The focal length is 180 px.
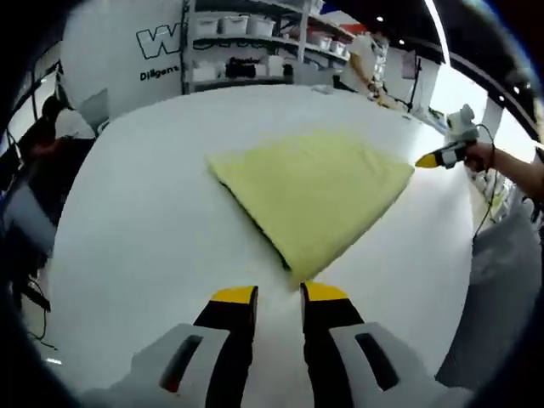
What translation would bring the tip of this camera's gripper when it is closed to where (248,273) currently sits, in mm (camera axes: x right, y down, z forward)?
(-22, 13, 31)

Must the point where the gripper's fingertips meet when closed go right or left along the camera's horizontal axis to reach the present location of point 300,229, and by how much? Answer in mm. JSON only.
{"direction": "right", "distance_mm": 29}

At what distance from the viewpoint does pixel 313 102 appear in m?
0.669

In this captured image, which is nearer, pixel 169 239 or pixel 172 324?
pixel 172 324

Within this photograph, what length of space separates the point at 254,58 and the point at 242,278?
3.081 metres

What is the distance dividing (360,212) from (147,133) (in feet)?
1.711

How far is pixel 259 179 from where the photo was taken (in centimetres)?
24.1

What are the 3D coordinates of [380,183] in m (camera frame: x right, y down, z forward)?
(0.181, -0.036, 0.274)

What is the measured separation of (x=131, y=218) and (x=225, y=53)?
277.6 centimetres

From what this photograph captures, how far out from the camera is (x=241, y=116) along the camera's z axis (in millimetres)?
444

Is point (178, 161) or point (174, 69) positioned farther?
point (174, 69)

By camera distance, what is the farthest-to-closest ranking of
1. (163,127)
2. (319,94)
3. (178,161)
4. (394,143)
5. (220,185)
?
(319,94) > (394,143) > (163,127) > (178,161) > (220,185)

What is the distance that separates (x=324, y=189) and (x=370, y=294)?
148mm

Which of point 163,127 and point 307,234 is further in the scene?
point 163,127

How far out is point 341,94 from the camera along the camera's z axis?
104.9 centimetres

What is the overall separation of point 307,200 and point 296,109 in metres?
0.453

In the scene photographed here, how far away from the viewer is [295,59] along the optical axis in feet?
7.799

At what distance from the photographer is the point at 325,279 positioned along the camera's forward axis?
156 mm

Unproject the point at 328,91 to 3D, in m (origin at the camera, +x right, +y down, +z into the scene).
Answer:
(0.326, -0.699, 0.929)

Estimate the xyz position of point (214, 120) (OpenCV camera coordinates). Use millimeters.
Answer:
(-161, -219, 418)

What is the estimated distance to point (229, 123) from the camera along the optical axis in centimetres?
40.2

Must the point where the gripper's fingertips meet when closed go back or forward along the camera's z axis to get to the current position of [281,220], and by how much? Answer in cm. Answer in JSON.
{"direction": "forward", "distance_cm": 7.1}

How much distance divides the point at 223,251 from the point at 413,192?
34.4 cm

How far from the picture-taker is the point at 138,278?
129mm

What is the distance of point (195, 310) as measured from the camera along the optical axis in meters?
0.122

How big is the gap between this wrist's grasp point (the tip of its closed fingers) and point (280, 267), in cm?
3.9

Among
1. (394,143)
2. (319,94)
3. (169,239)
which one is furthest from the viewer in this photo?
(319,94)
